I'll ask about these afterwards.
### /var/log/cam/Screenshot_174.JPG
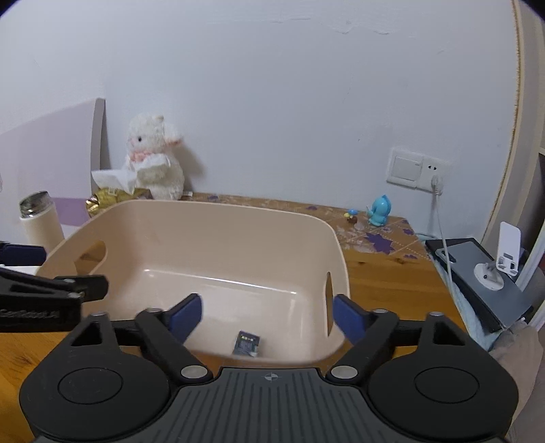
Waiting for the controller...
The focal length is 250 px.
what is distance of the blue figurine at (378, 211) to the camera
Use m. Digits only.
0.514
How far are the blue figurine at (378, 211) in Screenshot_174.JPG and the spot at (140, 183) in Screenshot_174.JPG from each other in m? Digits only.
0.506
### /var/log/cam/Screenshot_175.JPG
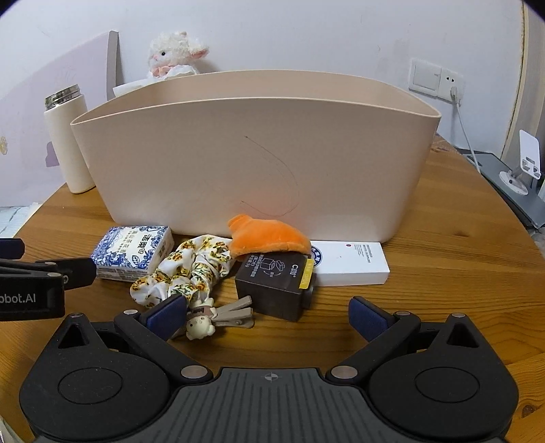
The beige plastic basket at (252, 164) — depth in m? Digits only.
0.140
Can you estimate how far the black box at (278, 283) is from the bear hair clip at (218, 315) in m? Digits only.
0.038
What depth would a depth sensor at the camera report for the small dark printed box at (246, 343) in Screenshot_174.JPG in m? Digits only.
0.239
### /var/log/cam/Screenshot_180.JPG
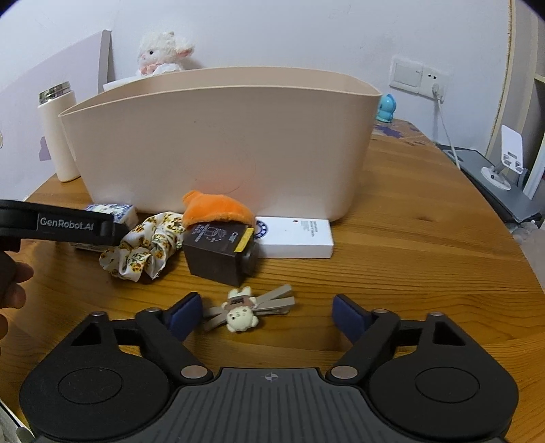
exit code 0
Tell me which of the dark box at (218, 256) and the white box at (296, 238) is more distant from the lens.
white box
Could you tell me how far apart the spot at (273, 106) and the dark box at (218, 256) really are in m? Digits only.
0.093
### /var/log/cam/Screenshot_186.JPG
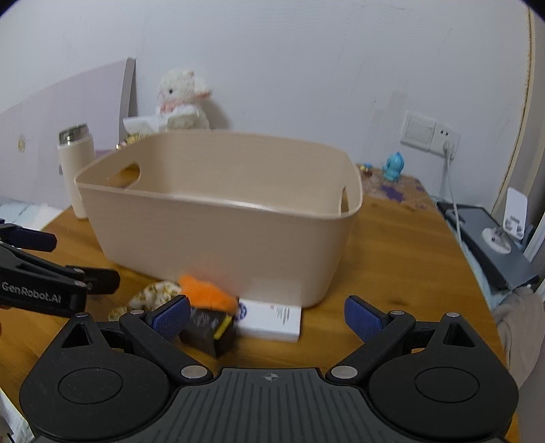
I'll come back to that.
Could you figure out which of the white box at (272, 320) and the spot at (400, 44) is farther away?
spot at (400, 44)
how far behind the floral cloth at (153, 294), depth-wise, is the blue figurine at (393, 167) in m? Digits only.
0.304
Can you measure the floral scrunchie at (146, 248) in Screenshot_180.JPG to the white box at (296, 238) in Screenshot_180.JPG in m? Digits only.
0.109
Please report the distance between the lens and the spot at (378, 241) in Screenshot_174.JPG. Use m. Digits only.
0.475
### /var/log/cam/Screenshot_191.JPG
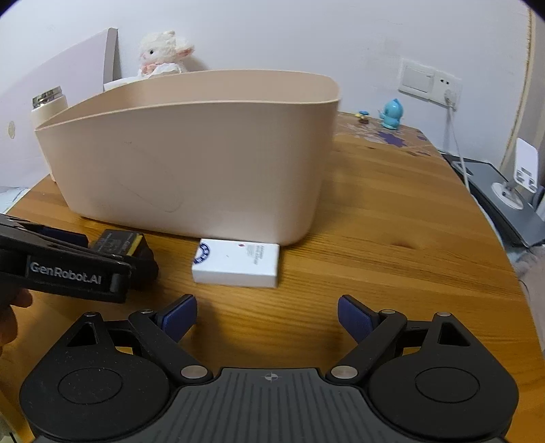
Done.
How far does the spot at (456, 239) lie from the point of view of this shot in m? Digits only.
0.214
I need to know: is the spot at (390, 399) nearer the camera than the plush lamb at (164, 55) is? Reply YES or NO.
YES
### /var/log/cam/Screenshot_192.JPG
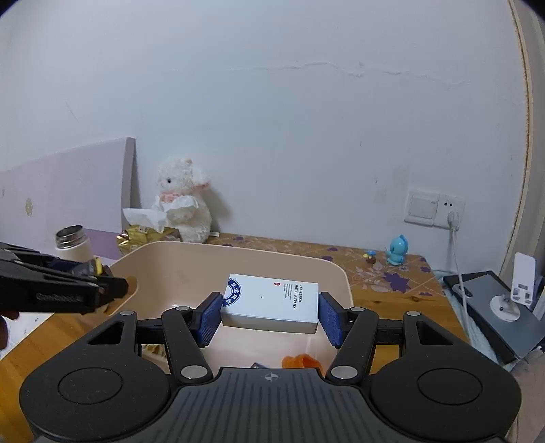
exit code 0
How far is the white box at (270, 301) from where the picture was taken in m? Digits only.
0.125
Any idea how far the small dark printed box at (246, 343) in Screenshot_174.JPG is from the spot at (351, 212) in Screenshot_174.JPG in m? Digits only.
0.384
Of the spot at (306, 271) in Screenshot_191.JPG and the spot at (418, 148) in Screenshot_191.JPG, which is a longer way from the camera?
spot at (418, 148) in Screenshot_191.JPG
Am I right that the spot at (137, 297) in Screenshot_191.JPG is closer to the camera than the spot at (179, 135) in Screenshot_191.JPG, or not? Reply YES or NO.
NO
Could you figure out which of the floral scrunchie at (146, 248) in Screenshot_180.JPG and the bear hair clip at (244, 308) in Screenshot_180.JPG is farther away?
floral scrunchie
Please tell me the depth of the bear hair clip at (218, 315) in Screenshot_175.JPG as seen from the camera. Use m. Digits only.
0.135
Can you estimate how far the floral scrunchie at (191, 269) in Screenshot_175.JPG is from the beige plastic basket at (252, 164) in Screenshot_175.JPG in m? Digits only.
0.076
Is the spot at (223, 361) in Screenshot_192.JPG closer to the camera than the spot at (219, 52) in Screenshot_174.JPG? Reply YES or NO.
YES
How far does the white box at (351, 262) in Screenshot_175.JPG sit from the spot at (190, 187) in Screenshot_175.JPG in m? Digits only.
0.117
